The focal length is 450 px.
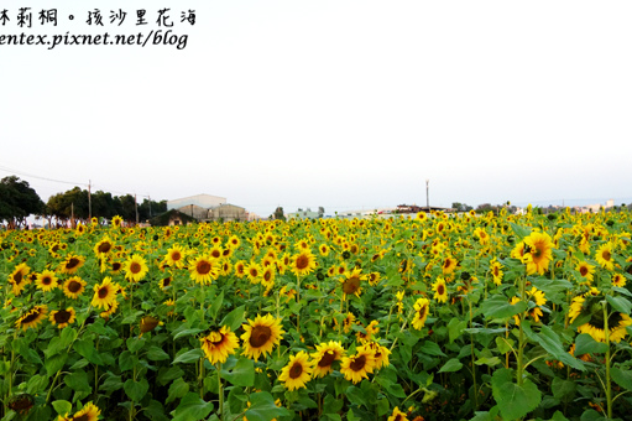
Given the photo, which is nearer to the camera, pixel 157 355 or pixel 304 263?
pixel 157 355

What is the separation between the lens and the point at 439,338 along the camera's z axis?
3.36 meters

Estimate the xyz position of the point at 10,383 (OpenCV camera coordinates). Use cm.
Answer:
(-175, 99, 257)

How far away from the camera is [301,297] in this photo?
3553 mm

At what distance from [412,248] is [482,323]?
1664 mm

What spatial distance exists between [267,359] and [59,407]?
1.10m

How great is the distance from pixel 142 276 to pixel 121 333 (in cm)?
52

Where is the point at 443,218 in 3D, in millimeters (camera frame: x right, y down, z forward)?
(2263, 148, 7898)

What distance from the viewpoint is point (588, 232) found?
4858 millimetres

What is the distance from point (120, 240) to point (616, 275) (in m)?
6.22

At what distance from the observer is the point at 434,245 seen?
15.3 feet

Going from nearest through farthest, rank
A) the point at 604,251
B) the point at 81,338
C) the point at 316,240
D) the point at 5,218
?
the point at 81,338 < the point at 604,251 < the point at 316,240 < the point at 5,218

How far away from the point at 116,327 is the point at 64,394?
1020 millimetres

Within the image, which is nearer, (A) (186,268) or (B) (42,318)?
(B) (42,318)

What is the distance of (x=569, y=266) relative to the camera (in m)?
3.24

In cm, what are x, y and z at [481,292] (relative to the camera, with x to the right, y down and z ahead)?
(126, 63, 337)

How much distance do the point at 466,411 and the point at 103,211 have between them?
82119 mm

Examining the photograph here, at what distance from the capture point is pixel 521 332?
1.83 meters

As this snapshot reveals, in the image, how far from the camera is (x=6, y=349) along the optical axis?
2677mm

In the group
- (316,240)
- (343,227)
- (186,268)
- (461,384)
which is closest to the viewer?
(461,384)

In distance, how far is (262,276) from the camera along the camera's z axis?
353 centimetres

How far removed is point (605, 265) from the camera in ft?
11.9

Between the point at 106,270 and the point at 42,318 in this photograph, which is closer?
the point at 42,318
